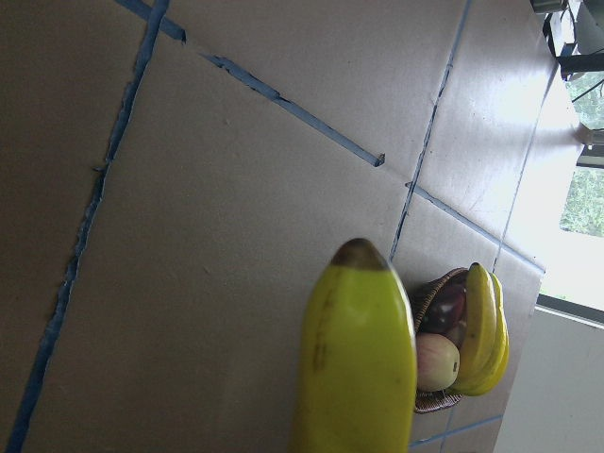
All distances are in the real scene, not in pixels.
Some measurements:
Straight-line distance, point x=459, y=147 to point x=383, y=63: 0.236 m.
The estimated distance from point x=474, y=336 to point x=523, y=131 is 0.454 m.
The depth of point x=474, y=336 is 0.631 m.
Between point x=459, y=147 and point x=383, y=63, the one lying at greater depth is point x=459, y=147.
